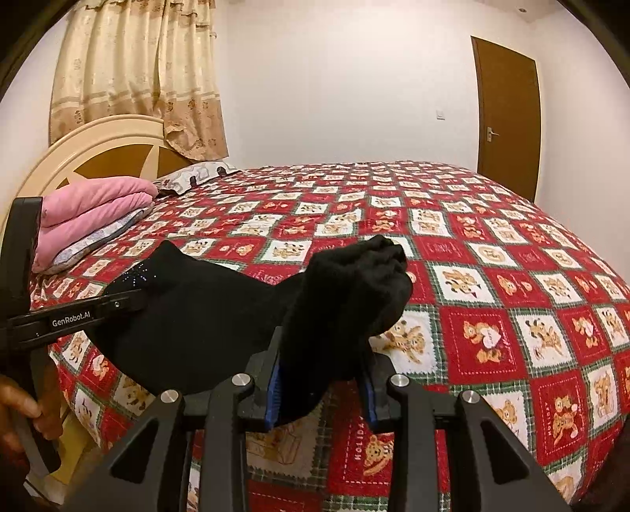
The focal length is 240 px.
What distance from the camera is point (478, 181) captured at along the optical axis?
0.809 metres

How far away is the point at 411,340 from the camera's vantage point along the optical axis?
218 mm

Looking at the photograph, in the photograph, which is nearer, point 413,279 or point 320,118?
point 413,279

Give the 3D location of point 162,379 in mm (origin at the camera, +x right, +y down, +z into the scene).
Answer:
(-119, 83, 144)

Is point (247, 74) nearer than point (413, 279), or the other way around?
point (413, 279)

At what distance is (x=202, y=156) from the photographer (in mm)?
1492

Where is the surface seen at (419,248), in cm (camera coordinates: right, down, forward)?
(16.5, -3.7, 36.9)

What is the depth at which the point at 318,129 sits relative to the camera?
2.028 meters

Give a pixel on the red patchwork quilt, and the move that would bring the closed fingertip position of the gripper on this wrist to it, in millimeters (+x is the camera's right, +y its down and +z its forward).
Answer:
(492, 284), offset (242, -18, 143)

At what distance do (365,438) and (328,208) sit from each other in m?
0.543

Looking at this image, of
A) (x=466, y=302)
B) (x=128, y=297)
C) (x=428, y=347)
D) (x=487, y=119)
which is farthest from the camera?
(x=487, y=119)

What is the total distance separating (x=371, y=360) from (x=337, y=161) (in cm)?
235.1

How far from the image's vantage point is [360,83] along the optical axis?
69.20 inches

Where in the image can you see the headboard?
(99, 146)

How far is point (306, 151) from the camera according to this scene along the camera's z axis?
2150 millimetres

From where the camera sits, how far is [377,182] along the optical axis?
2.749ft

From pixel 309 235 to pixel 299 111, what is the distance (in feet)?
6.867

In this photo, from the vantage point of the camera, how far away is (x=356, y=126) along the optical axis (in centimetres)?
198.2

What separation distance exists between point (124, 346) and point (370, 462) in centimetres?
22.8
